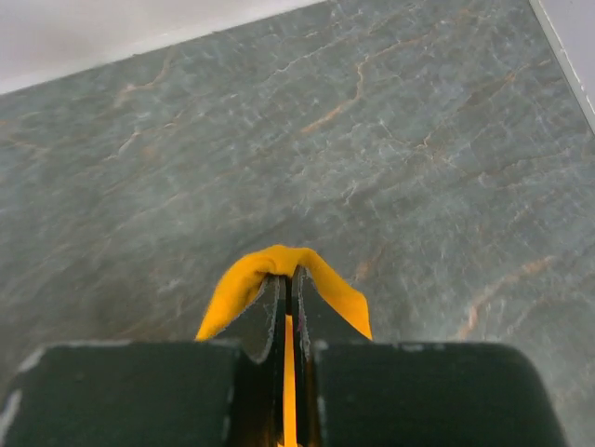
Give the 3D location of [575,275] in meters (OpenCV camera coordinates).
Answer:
(0.270, 0.049, 0.347)

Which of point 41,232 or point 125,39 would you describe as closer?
point 41,232

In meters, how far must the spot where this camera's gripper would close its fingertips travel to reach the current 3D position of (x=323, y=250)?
0.232

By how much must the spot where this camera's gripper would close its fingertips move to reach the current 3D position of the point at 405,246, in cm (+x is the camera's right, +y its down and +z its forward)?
(11.4, 0.2, 22.2)

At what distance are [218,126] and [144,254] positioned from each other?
168 millimetres

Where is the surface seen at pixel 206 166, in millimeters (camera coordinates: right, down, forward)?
(-102, -66, 415)

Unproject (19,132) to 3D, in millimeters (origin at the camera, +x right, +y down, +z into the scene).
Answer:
(-348, -115, 453)

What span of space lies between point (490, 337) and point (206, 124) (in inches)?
14.83

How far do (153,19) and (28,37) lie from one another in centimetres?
14.5

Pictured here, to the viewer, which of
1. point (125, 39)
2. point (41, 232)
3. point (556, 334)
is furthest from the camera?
point (125, 39)

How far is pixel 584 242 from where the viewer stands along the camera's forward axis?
13.88 inches

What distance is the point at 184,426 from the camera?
3.0 cm

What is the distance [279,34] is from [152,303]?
0.349 m

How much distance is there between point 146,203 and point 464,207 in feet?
1.136

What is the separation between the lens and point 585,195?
1.190 feet

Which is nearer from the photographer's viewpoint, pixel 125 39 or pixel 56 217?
pixel 56 217

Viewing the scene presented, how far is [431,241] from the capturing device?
0.369 meters

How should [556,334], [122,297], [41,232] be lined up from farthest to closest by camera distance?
[41,232]
[122,297]
[556,334]

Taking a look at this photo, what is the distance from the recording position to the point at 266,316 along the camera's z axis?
0.094 m

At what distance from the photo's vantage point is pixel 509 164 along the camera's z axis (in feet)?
1.240

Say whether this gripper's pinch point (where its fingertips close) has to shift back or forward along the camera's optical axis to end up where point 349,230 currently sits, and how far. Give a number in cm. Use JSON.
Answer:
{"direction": "forward", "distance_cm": 23.2}

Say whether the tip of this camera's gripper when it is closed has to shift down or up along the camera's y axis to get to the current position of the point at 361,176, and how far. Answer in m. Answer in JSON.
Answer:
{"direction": "up", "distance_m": 0.072}

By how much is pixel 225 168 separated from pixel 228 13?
7.98 inches

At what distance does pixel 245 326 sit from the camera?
0.087 m

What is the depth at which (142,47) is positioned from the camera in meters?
0.461

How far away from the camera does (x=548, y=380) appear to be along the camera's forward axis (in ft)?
1.080

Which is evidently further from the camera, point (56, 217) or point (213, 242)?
point (56, 217)
